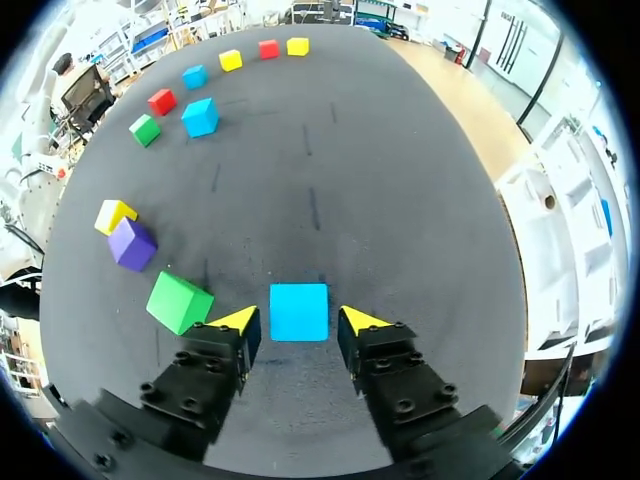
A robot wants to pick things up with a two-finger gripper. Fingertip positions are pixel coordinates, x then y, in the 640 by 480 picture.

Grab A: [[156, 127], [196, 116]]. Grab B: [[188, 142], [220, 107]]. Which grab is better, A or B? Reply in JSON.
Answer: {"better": "B", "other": "finger_hits_object"}

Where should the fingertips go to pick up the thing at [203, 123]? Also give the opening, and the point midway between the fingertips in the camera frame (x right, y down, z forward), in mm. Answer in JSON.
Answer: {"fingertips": [[183, 128], [225, 119]], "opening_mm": 54, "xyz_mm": [-115, -122, 192]}

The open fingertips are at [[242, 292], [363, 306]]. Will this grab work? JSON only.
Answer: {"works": true}

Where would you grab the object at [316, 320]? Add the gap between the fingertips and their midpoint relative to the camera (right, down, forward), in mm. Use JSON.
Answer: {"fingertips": [[259, 311], [343, 310]], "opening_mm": 52, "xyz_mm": [-3, 48, 123]}

